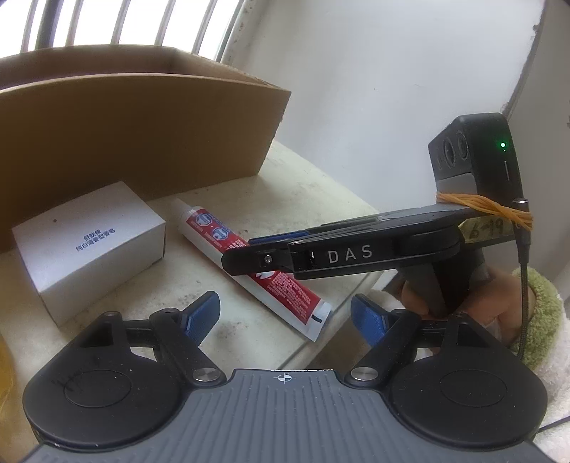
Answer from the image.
camera range to the point at (101, 302)	129 millimeters
more distant: the point at (256, 220) or the point at (364, 128)	The point at (364, 128)
direct distance the point at (179, 340)–the point at (71, 222)	110 millimeters
measured depth of the point at (125, 58)	284 millimeters
distance from camera to the point at (71, 222)	119 millimeters
depth separation the point at (179, 340) to the point at (72, 167)	43 millimeters
the point at (101, 302) to the point at (256, 220) straight line	157 millimeters
